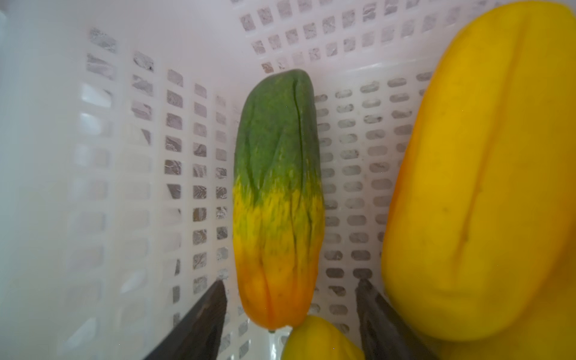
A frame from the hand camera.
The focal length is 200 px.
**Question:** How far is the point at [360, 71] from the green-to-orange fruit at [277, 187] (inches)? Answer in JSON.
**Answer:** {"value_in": 3.7}

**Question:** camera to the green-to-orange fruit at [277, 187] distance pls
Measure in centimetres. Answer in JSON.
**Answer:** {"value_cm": 9.1}

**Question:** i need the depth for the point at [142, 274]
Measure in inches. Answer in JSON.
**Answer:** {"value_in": 3.0}

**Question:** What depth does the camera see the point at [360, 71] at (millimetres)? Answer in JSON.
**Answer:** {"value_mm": 131}

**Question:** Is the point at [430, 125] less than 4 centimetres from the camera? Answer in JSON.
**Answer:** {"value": false}

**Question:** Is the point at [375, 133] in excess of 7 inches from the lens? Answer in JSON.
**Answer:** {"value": false}

